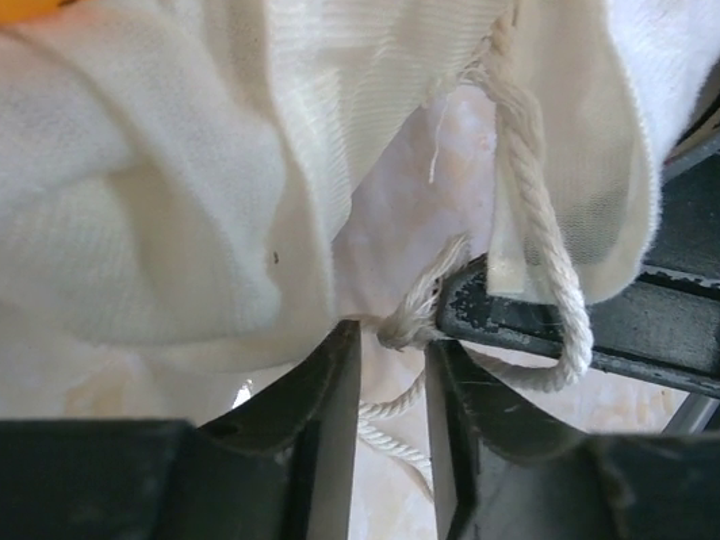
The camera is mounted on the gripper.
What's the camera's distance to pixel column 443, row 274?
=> approx. 0.126 meters
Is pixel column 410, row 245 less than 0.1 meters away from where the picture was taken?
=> no
